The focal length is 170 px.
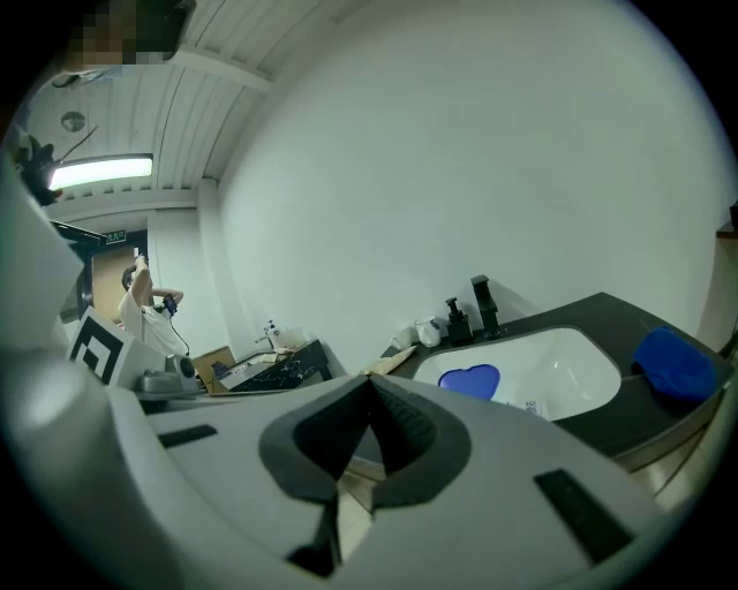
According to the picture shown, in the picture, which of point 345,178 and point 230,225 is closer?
point 345,178

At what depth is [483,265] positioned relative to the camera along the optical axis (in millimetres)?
483

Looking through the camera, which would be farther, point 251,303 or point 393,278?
point 251,303

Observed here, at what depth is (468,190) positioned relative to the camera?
45.5 cm

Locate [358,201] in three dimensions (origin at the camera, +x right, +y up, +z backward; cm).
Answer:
(-4.6, 36.1, -65.3)

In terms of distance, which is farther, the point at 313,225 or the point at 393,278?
the point at 313,225

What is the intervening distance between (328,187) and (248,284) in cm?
106.4

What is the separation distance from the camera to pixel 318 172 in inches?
28.31

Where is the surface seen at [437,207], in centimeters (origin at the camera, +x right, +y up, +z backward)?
(22.3, 27.1, -51.6)

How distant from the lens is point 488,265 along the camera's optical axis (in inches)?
18.73

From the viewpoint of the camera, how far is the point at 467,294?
526 mm

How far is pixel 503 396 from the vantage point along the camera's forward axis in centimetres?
34.4

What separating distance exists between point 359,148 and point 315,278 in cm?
62.5

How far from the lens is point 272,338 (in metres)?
1.020

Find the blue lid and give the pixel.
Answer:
(468, 382)

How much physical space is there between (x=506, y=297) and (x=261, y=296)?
4.697 feet

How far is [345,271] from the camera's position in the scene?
744mm

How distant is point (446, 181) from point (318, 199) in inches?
22.08
